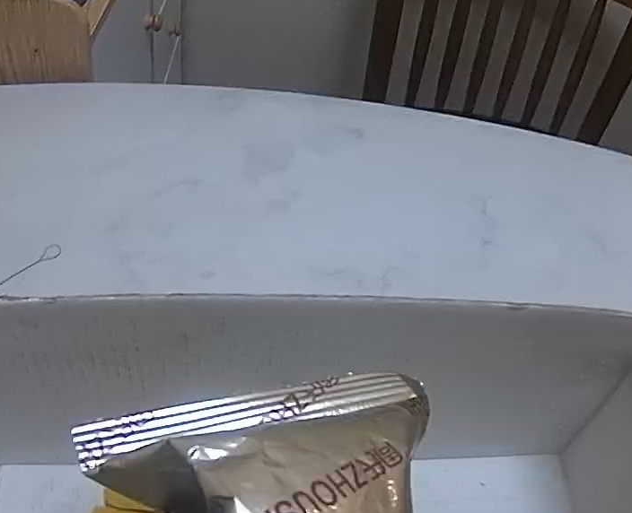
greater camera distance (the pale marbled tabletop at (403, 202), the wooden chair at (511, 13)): the wooden chair
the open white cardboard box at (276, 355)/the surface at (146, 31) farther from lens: the surface at (146, 31)
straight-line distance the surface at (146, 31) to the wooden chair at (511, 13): 592 millimetres
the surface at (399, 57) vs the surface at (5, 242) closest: the surface at (5, 242)
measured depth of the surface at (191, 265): 370 millimetres
